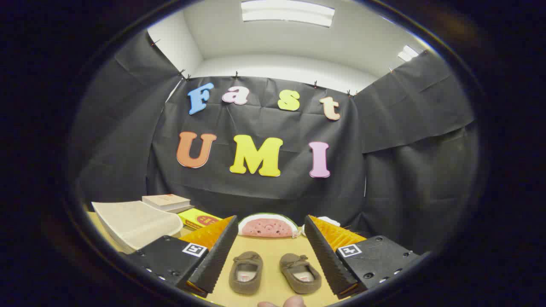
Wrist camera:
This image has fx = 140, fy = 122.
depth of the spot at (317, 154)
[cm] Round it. 100 cm
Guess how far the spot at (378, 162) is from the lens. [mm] 844 mm
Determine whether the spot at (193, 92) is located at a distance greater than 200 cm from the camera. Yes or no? no
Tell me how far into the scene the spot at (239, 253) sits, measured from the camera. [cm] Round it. 38 cm
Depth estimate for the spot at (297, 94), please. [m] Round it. 1.11 m
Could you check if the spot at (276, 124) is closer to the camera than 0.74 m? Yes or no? no
